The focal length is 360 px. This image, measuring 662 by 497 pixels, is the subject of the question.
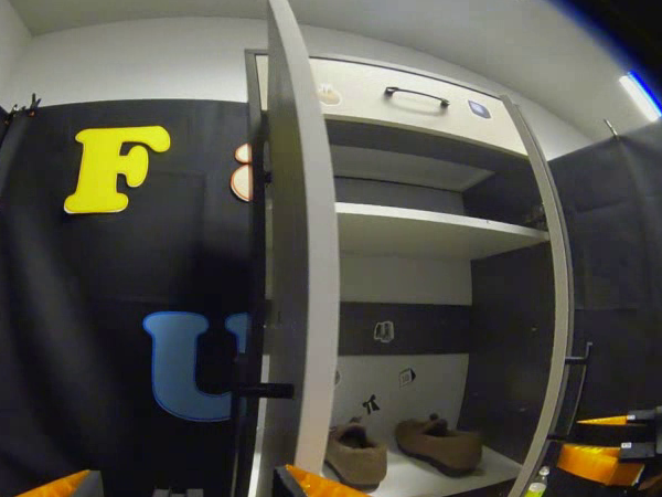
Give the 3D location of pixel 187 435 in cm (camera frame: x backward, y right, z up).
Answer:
(-78.1, -35.9, -58.5)

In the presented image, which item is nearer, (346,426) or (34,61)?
(346,426)

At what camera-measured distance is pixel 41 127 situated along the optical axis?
0.800 meters

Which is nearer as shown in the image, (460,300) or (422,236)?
(422,236)

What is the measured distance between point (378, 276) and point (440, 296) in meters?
0.160

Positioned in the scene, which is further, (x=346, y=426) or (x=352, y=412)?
(x=352, y=412)

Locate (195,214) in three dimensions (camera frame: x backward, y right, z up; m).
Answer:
(-0.953, -0.378, 0.116)

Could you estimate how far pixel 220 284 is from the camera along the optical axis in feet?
3.019

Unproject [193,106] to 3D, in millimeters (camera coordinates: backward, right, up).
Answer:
(-1108, -426, 592)

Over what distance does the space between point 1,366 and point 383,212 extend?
0.954m

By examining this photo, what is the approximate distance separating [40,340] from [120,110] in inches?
34.88

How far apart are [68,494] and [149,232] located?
912 millimetres

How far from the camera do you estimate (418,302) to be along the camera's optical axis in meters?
0.760

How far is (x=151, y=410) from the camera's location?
29.67 inches

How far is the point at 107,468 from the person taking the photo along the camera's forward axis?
0.629m

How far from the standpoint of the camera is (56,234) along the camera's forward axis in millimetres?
730

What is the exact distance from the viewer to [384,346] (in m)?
0.723

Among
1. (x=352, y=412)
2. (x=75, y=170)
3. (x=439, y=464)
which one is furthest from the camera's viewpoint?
(x=75, y=170)

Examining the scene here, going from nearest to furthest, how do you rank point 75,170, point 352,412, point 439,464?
point 439,464 → point 352,412 → point 75,170

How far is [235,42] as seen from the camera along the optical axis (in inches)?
53.78

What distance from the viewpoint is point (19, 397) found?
1.791ft

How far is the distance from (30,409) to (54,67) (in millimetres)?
1476

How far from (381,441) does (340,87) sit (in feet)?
2.515
